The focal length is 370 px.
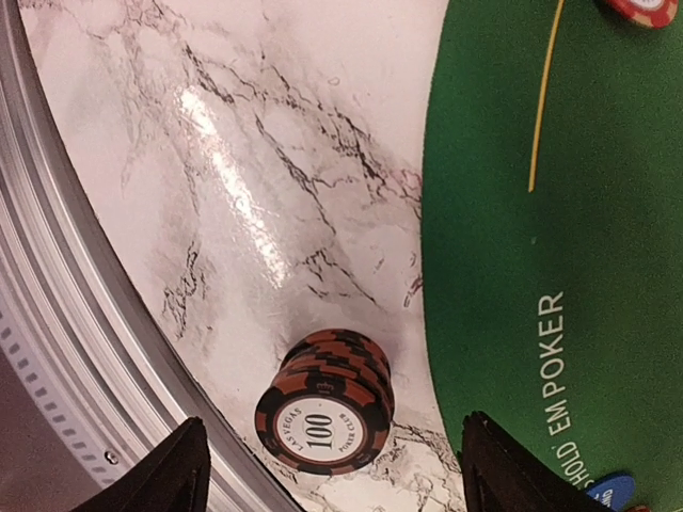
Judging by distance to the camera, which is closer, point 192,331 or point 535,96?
point 535,96

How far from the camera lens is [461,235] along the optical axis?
0.12 meters

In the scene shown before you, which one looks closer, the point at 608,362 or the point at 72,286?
the point at 608,362

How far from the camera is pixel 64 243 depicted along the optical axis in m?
0.14

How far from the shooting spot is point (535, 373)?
0.12 meters

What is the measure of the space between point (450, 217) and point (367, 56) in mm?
59

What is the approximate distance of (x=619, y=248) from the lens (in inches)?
4.29

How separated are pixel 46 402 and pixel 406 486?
0.713 feet

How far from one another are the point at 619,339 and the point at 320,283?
0.12 metres

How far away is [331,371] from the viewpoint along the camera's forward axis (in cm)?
9.7

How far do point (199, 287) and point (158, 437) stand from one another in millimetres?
97

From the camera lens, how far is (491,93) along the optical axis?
0.10 meters

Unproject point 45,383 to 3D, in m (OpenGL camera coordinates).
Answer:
(-0.174, -0.079, -0.165)

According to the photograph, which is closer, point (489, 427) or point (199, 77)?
point (489, 427)

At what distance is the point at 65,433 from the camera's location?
0.17 m

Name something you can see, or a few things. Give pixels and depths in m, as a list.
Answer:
- white marbled bench (215,149): 0.120 m
- grey metal rail (43,321): 0.153 m
- round green felt mat (534,213): 0.111 m

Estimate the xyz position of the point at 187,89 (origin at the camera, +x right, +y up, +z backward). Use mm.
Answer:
(-52, 59, -116)

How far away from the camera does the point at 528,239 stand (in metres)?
0.11
